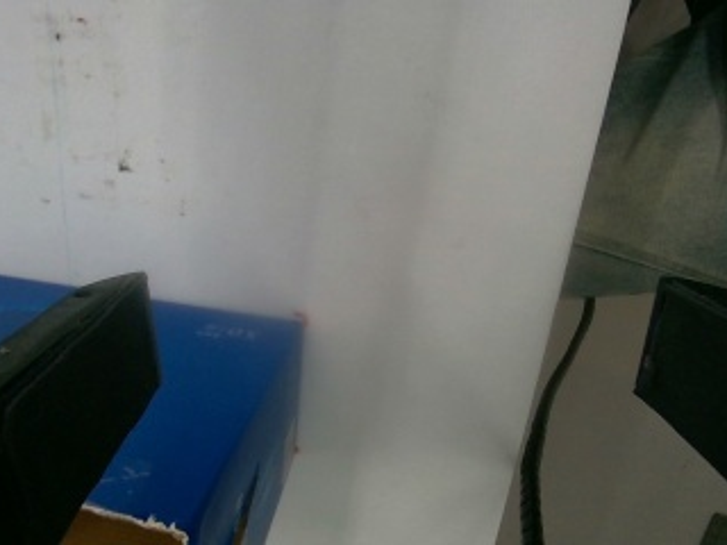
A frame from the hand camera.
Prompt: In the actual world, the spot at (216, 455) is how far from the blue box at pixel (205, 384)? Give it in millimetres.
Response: 50 mm

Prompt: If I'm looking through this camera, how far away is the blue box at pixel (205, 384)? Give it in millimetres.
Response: 223 mm

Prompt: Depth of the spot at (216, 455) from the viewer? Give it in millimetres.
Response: 179 mm

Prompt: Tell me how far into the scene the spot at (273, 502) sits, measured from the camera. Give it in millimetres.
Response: 269 mm

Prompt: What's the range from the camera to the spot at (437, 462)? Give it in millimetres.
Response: 322 mm

